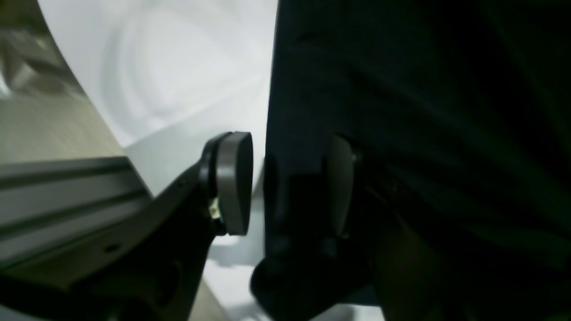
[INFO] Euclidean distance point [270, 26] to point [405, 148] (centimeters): 14
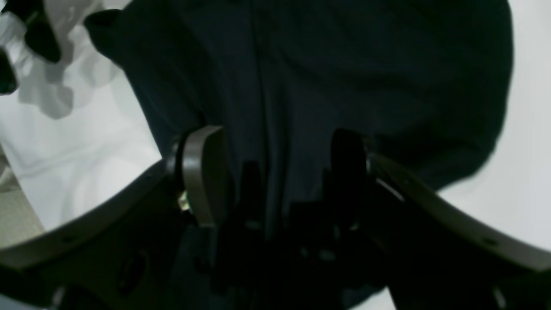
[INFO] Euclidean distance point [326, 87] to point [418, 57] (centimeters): 8
